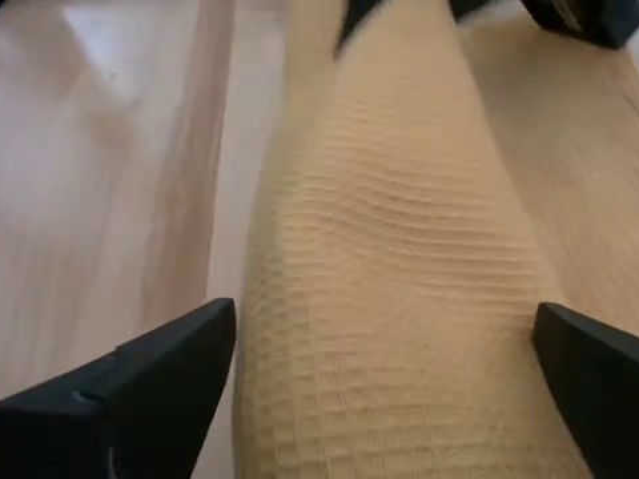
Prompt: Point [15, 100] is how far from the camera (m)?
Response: 0.261 metres

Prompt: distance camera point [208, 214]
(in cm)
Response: 18.6 centimetres

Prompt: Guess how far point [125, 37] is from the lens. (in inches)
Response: 11.5 inches

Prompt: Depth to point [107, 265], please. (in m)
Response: 0.176 metres

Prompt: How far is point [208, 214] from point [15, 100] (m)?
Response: 0.165 metres

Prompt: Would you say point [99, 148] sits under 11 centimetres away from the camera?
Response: Nope

